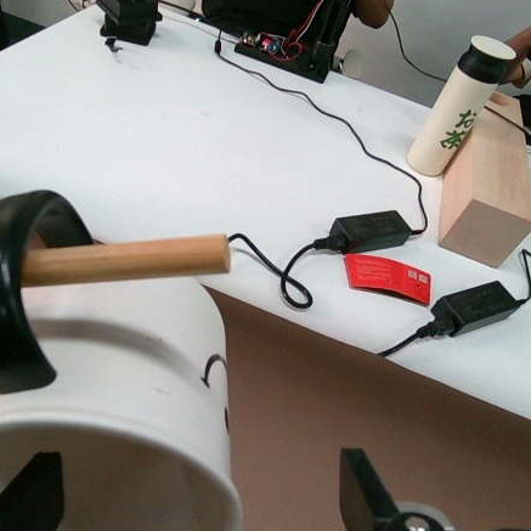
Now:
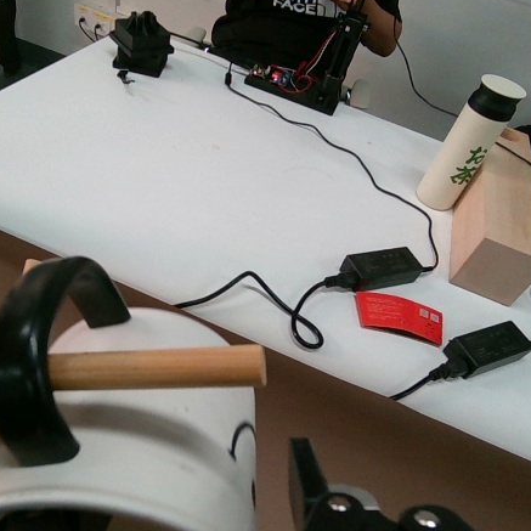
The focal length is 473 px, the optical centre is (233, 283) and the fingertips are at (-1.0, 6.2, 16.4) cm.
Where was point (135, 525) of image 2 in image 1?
[114, 443]
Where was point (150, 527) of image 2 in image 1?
[127, 444]
